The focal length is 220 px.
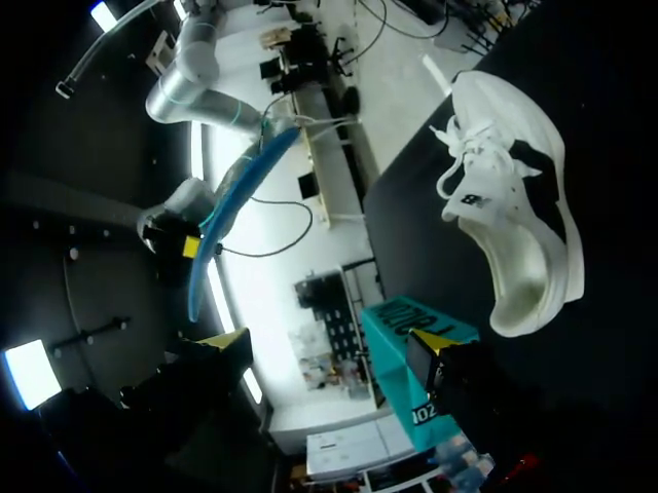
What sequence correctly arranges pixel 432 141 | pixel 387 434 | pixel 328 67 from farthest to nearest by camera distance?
pixel 328 67
pixel 387 434
pixel 432 141

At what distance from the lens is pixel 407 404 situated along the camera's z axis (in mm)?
492

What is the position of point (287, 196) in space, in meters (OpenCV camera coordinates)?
(-0.630, -0.827, 3.134)

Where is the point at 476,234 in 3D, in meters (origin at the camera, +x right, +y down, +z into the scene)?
(0.142, -0.017, 0.175)

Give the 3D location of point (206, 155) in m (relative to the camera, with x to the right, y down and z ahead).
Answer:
(-2.156, -1.687, 3.084)

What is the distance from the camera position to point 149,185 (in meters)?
2.457

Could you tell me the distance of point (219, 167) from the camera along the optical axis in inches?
121.88

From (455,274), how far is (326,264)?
2.804 meters

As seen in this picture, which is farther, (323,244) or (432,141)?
(323,244)

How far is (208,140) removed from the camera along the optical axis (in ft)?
10.099

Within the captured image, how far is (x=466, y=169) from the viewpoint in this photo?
0.162 m

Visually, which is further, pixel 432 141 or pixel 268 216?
pixel 268 216

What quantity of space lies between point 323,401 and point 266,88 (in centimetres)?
580.1

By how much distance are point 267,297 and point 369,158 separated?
245.4 cm

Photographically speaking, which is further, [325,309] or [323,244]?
[323,244]

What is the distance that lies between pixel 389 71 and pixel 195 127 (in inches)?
123.90

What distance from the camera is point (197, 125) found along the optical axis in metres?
2.795

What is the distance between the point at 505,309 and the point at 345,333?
2.892 metres

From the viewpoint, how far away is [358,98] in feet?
7.334

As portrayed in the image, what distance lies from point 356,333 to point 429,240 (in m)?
2.603

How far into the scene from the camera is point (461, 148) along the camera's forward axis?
0.175 metres

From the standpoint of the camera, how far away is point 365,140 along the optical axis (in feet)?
8.340

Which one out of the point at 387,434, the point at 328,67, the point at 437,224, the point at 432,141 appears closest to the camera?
the point at 432,141
